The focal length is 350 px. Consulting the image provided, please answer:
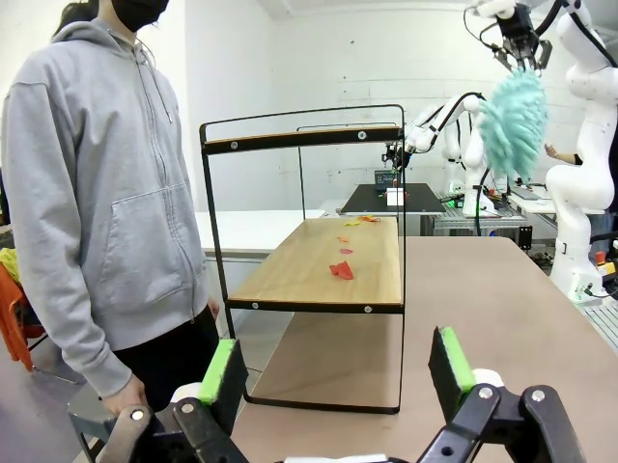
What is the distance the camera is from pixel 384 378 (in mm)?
470

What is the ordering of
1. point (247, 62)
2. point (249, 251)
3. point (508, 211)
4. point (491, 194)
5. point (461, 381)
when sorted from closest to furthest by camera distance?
point (461, 381) < point (249, 251) < point (508, 211) < point (491, 194) < point (247, 62)

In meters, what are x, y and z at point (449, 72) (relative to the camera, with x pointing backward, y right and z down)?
(-3.145, 1.446, -1.696)

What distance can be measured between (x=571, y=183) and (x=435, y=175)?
8.457 ft

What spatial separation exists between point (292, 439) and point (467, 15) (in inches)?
157.87

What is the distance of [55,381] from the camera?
155.8cm

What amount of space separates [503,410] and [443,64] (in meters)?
3.80

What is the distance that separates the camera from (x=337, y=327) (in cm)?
62.5

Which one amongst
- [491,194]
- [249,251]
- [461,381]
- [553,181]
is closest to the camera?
[461,381]

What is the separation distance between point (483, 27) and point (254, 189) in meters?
2.96

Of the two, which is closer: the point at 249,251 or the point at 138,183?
the point at 138,183

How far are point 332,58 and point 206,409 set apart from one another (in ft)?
12.13

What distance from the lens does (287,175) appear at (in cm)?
361.9

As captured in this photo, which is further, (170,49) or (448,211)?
(448,211)

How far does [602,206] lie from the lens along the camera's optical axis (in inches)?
28.26

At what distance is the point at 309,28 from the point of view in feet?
10.48

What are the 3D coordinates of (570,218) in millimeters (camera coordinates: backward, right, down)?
(-806, 747, -53)

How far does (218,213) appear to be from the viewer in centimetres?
172.8

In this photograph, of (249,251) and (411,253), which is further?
(249,251)

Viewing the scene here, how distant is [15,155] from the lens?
349mm

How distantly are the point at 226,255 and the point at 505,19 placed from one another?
1.05m

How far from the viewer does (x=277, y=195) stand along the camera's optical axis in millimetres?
3464

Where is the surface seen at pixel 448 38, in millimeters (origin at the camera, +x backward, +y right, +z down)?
(-3031, 1446, -2068)
